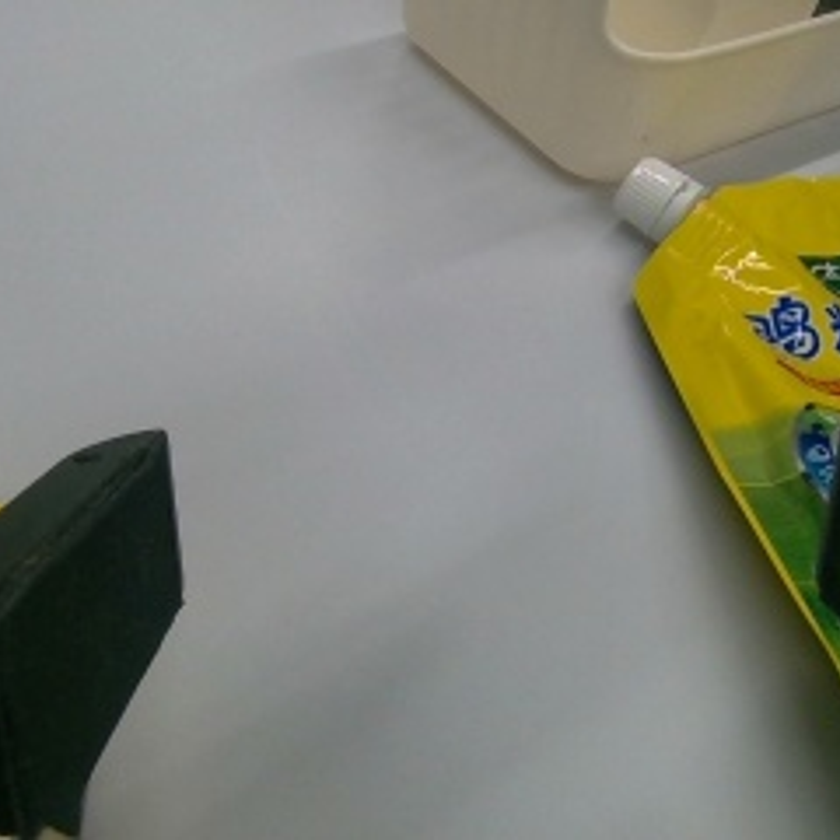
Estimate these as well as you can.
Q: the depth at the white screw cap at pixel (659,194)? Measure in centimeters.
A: Around 22.2 centimeters.
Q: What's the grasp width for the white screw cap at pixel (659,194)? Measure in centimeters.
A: Around 2.0 centimeters.
